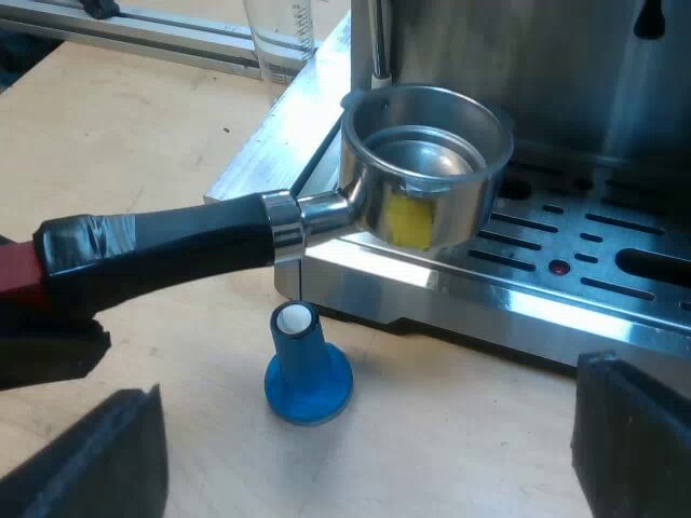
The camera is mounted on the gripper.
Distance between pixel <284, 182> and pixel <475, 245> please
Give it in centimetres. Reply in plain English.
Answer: distance from pixel <284, 182> to pixel <475, 245> is roughly 13.0 centimeters
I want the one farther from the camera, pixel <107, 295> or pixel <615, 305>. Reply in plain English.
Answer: Comparing pixel <107, 295> with pixel <615, 305>, the object at greater depth is pixel <615, 305>.
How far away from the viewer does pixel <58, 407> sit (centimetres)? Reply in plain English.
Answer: From the viewpoint of this photo, pixel <58, 407> is 38.6 centimeters away.
